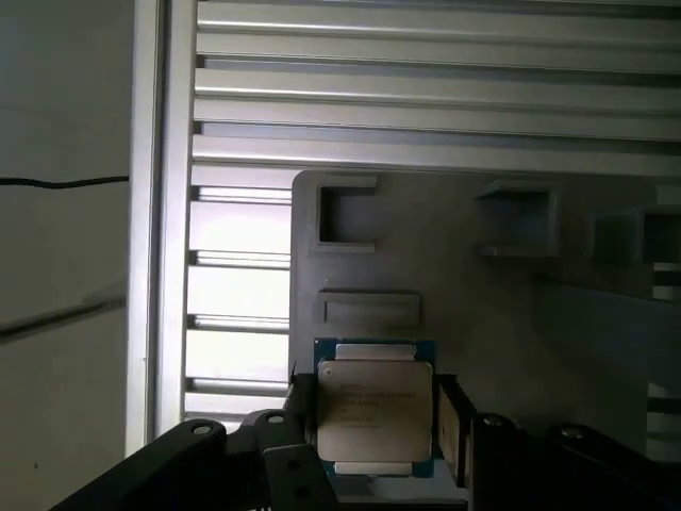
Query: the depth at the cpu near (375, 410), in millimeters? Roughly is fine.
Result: Estimated at 155 millimetres.
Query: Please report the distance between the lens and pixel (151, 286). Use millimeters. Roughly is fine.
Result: 258 millimetres from the camera.
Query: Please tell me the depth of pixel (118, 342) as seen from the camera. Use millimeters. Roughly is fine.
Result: It's 1106 millimetres away.
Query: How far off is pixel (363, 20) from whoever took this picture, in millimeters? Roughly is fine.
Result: Estimated at 251 millimetres.
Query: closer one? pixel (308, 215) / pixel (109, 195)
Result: Pixel (308, 215) is closer.
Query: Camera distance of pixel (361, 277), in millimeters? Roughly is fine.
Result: I'd say 250 millimetres.
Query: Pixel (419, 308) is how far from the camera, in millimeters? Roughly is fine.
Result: I'd say 251 millimetres.
